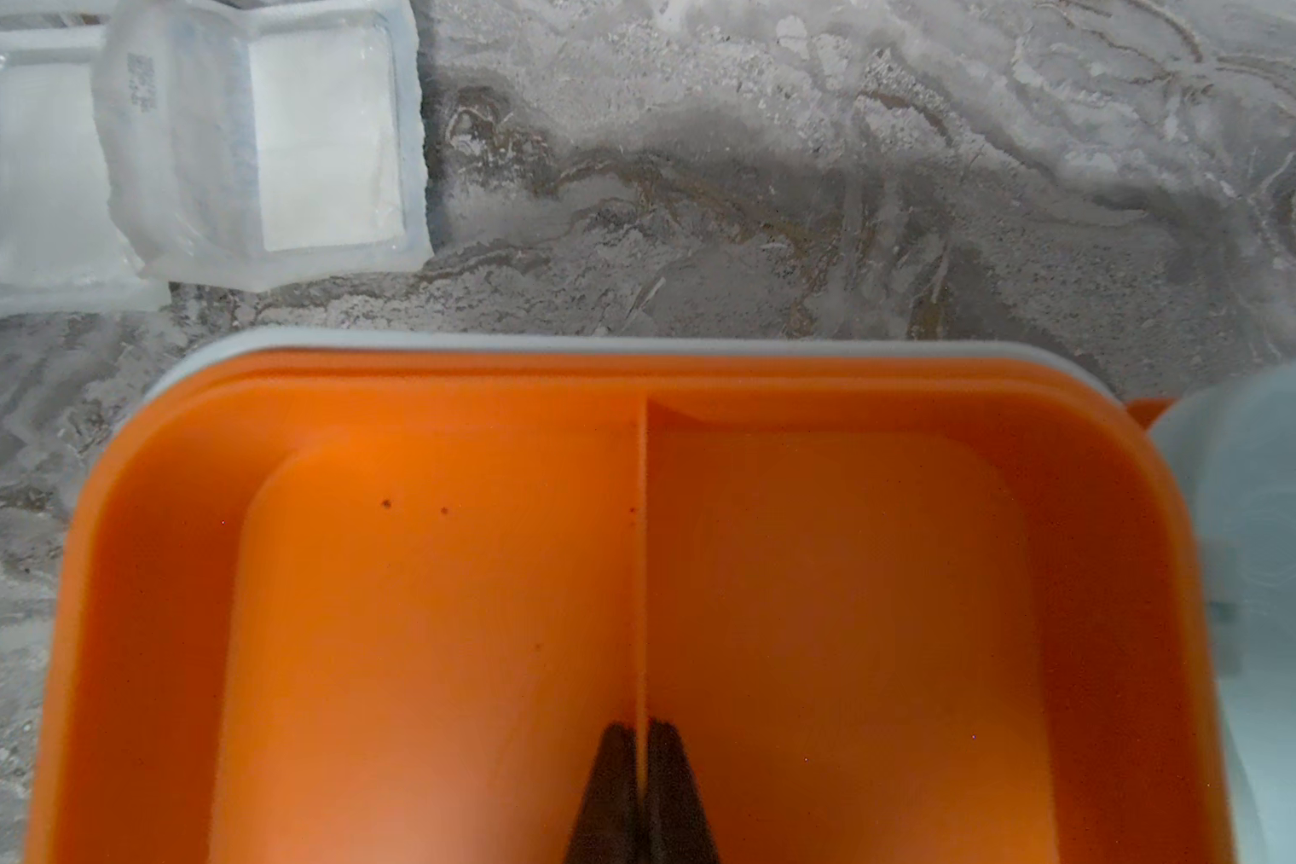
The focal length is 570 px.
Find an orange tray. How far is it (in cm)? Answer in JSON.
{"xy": [407, 564], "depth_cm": 11.0}
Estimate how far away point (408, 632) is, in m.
0.110
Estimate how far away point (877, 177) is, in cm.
22.0
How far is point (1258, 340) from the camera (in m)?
0.223
